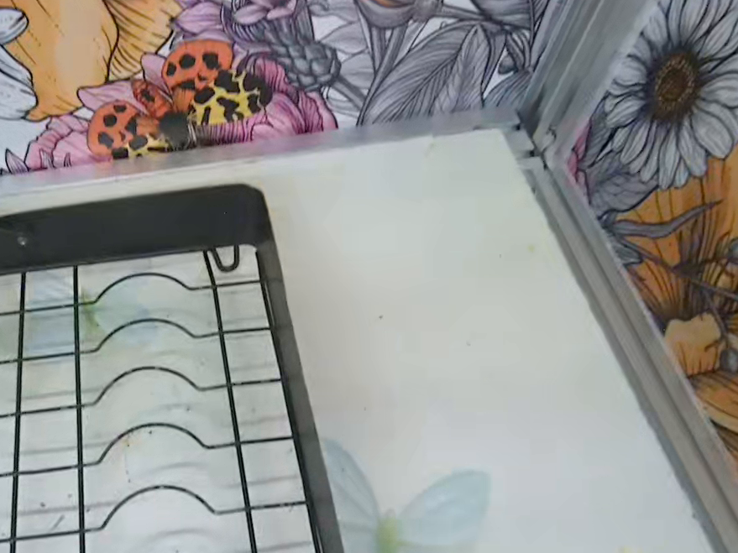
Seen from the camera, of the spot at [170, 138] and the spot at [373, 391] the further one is the spot at [170, 138].
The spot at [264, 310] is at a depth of 0.359 metres.
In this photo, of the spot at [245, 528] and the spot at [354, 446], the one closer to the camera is the spot at [245, 528].
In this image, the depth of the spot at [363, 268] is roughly 0.422 metres.
